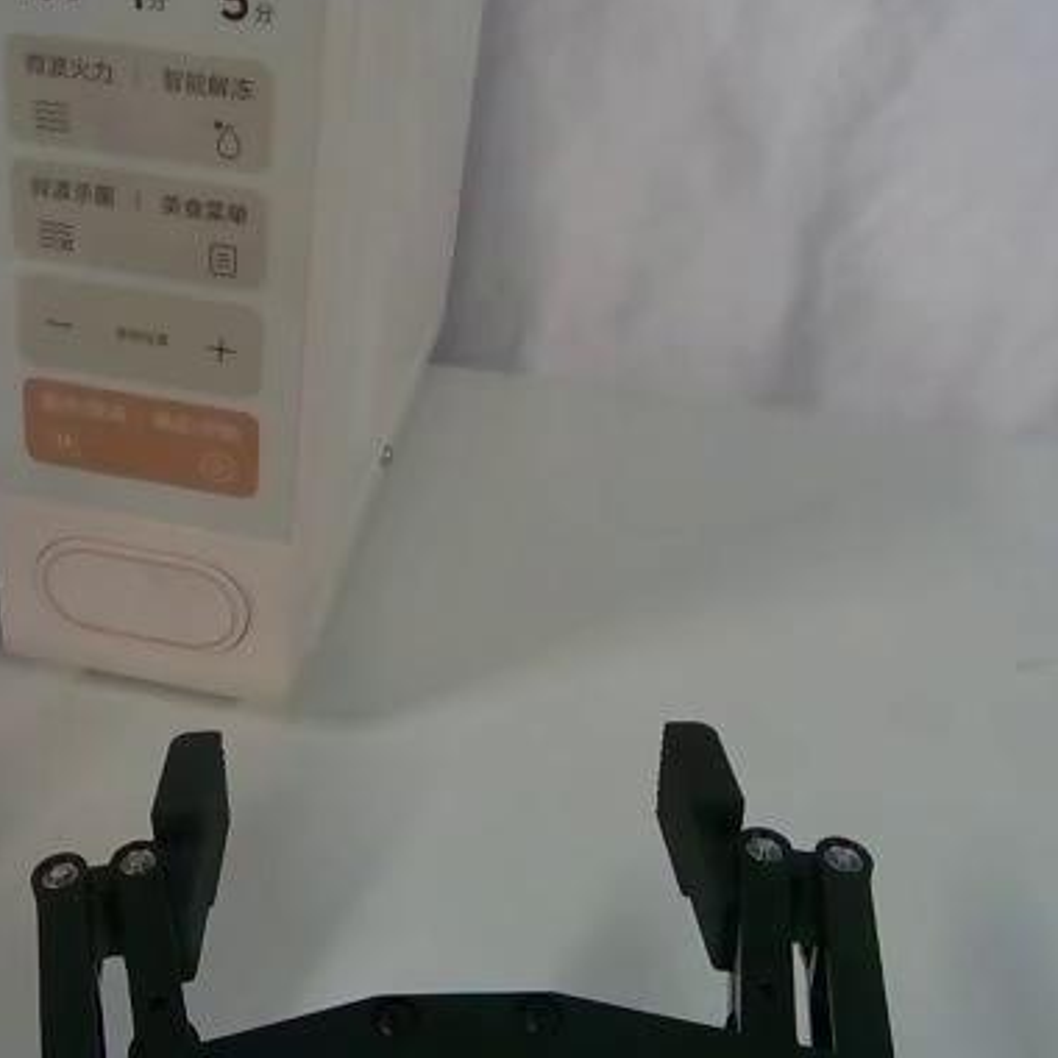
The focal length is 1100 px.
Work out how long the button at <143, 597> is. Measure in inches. 2.2
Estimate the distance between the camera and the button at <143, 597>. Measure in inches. 11.0
